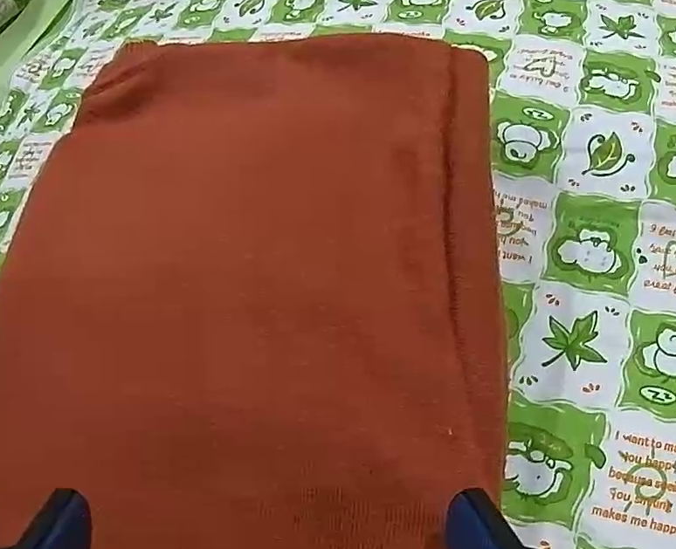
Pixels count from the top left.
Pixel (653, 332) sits 18.1 cm from the camera.
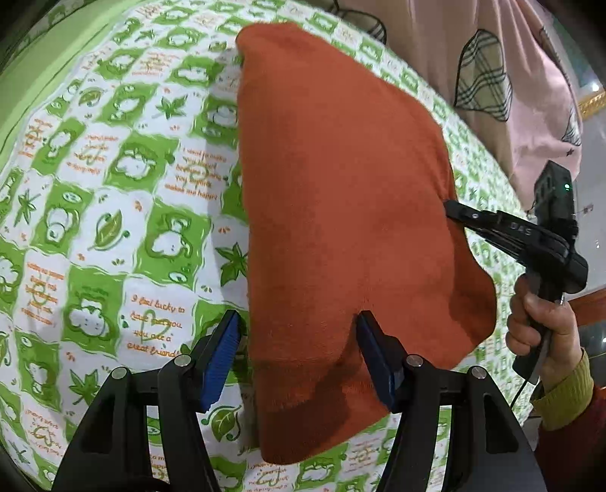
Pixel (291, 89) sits 12.0 cm from the camera.
